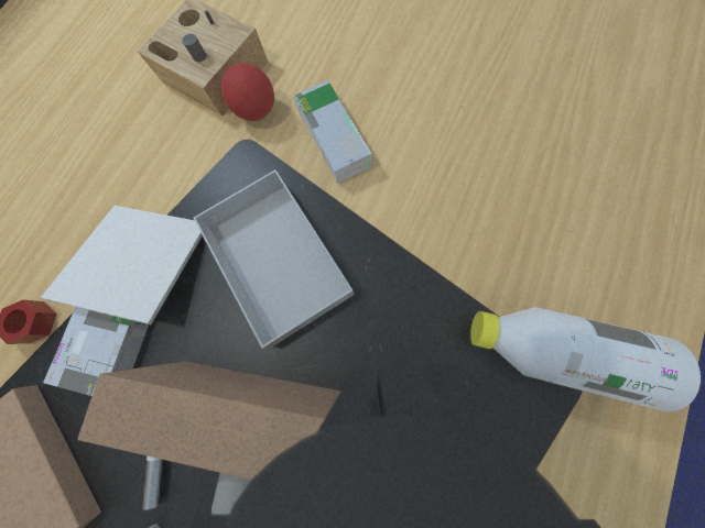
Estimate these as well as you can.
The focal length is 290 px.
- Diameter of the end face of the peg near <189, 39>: 1.6 centimeters
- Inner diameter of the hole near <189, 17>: 2.6 centimeters
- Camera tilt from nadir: 14 deg
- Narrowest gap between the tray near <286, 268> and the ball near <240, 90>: 7.7 centimeters
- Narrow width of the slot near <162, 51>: 1.6 centimeters
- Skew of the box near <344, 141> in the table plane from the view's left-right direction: 64 deg
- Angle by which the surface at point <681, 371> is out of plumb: 87 deg
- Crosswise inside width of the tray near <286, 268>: 9.4 centimeters
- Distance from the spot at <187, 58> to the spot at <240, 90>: 8.9 centimeters
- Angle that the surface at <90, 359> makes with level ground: 0 deg
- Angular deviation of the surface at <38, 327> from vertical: 1 deg
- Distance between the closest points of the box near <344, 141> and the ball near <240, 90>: 2.2 centimeters
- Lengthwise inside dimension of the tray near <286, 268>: 14.9 centimeters
